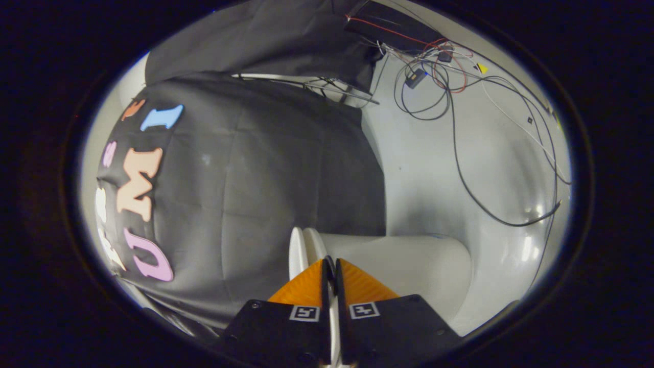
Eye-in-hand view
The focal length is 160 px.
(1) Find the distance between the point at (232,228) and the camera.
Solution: roughly 46.1cm
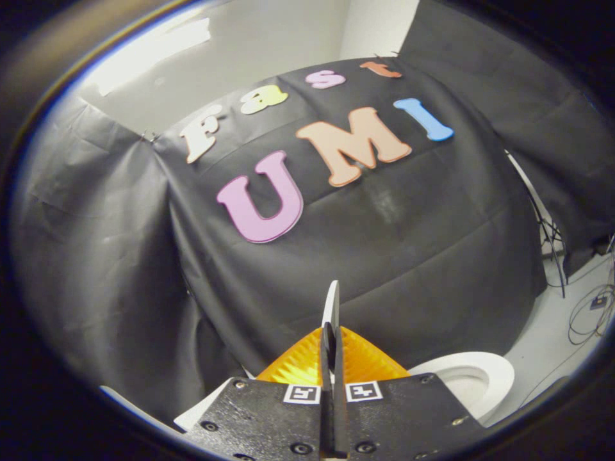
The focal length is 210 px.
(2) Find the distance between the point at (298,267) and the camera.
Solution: roughly 59.1cm
